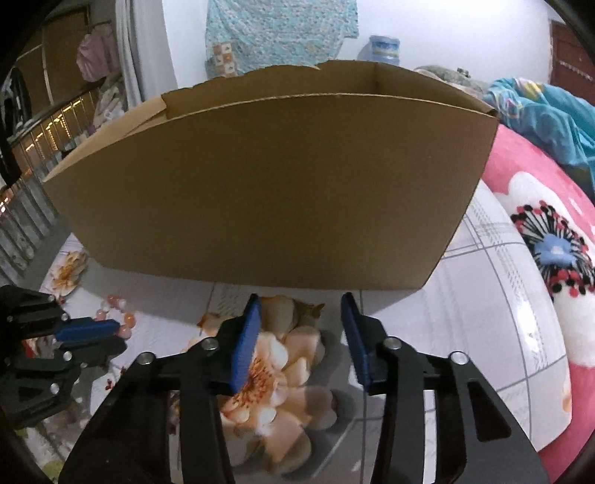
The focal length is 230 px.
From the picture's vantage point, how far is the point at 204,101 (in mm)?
238

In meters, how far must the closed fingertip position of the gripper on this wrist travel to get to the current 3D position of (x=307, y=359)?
0.030

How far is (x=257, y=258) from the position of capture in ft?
0.398

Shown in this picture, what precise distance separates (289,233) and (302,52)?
6.961ft

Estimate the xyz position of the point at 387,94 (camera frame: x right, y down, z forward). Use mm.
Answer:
(79, -144, 174)

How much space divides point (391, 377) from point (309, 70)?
0.285m

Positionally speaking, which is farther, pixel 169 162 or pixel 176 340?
pixel 176 340

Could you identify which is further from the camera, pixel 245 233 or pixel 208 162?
pixel 245 233

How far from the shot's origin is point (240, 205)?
91 mm

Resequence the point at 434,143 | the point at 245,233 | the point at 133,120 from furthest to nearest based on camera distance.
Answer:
1. the point at 133,120
2. the point at 245,233
3. the point at 434,143

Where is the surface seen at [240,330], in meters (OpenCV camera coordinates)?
(-0.027, 0.035, 0.087)

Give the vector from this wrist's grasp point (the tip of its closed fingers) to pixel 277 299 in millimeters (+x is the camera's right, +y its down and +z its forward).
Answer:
(-19, -2, 12)

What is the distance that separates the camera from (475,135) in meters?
0.055

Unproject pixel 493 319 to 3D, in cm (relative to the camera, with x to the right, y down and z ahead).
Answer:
(11.6, 4.6, 9.9)

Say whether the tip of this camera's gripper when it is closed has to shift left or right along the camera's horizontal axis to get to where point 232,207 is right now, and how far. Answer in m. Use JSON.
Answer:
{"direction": "left", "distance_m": 0.032}

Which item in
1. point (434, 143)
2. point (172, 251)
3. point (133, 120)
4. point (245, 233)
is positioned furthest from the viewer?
point (133, 120)

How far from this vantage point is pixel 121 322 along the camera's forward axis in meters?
0.130

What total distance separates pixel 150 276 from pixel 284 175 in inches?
6.10

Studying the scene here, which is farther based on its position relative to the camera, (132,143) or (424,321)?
(424,321)

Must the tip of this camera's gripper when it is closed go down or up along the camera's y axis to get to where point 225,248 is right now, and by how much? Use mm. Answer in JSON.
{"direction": "up", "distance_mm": 34}

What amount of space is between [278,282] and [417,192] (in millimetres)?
96

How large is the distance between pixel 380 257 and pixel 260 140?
7.8 cm

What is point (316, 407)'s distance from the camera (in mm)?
96

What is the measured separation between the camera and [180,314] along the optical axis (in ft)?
0.447

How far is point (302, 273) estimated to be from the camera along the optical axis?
0.129m

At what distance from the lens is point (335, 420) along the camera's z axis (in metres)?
0.090

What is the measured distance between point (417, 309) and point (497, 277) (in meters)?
0.065
